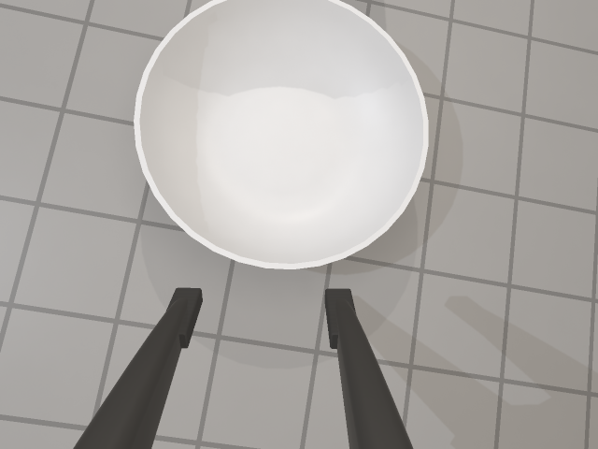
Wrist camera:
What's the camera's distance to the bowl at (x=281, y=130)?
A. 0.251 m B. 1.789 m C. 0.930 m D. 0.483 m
A
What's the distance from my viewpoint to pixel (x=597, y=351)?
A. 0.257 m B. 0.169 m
A
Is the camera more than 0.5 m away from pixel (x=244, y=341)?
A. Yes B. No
B
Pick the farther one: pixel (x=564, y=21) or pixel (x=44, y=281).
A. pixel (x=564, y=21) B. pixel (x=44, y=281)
A
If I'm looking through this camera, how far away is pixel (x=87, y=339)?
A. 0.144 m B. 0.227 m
B
